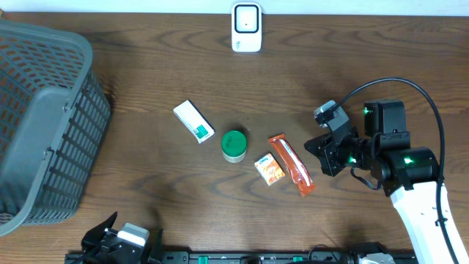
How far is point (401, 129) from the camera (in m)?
0.542
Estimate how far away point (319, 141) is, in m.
0.671
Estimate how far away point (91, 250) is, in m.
0.515
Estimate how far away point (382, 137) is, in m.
0.542
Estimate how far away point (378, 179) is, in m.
0.516
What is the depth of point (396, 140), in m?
0.545
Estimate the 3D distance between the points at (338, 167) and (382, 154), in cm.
13.8
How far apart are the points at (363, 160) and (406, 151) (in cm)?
9.6
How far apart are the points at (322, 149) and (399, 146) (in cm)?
13.5
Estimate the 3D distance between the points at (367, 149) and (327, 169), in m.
0.087
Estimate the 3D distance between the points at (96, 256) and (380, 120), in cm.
49.6
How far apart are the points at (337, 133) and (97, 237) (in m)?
0.471
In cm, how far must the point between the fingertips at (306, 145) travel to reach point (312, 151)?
2.4
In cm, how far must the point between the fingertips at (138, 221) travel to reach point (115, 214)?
4.4
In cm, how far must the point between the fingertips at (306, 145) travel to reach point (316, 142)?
5.3
